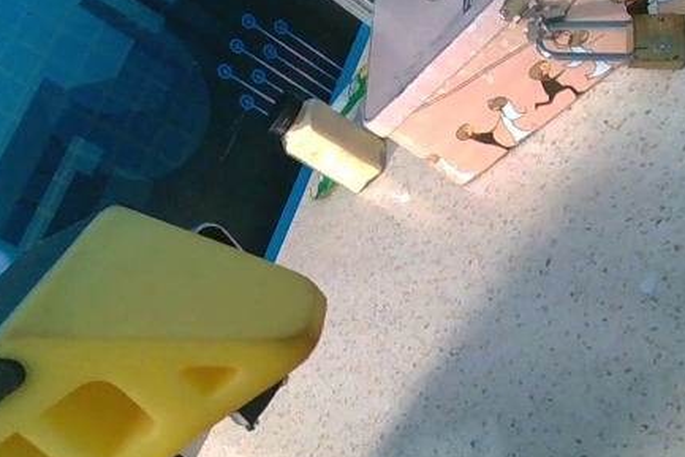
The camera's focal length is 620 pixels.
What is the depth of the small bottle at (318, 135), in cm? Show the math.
Actual size ≈ 10.5 cm
Opposite edges: (278, 112), (381, 172)
Size in pixels = √((381 − 278)² + (172 − 112)²) = 119 px
Distance = focal length × actual size / size in pixels = 620 × 10.5 / 119 = 54.7 cm
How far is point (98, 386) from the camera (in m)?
0.081
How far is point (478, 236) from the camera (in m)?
0.397
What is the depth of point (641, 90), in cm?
33.1
